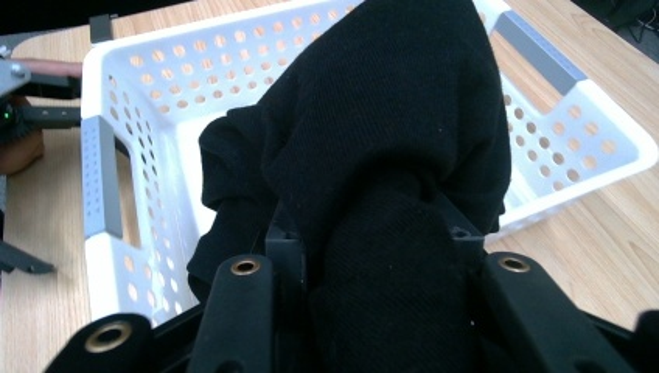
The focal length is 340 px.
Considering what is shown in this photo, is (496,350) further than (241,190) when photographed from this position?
No

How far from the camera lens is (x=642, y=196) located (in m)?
0.265

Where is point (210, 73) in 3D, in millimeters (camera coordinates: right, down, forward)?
(-94, -90, 269)

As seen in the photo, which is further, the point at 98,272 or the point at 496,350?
the point at 98,272

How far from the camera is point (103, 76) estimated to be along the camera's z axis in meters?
0.215

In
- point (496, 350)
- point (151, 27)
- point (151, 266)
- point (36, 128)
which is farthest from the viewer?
point (151, 27)

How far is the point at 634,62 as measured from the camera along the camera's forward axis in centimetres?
34.5

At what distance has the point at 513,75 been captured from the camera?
334mm

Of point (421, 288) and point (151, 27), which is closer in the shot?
point (421, 288)

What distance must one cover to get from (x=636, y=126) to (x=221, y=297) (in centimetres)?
24.2

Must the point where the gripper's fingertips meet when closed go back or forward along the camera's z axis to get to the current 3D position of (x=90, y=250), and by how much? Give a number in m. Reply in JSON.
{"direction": "forward", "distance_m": 0.042}

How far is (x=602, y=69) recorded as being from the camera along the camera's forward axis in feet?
1.116

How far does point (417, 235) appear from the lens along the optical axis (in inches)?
2.55

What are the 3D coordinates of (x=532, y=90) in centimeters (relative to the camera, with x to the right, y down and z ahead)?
(19.6, -9.2, 32.4)

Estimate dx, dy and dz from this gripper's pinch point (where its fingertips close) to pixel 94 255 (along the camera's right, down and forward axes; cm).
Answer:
(-11.6, 2.5, 4.1)

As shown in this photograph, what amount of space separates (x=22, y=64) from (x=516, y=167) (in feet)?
1.179

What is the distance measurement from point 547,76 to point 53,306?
36.6 centimetres

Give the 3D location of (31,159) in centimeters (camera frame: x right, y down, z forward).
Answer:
(-23.4, -2.1, 26.4)

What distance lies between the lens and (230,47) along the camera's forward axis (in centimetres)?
25.7

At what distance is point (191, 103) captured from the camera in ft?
0.931

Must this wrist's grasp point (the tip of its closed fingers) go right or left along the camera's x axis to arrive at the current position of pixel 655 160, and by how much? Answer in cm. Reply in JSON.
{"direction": "right", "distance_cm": 16.7}

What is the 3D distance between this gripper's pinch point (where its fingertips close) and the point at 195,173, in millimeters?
197

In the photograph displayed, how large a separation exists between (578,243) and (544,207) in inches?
4.42

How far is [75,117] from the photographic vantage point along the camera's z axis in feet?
0.765

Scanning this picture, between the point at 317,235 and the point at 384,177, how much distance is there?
19 mm

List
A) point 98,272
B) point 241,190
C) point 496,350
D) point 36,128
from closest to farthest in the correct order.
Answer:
point 496,350 < point 241,190 < point 98,272 < point 36,128

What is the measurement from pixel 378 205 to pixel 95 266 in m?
0.145
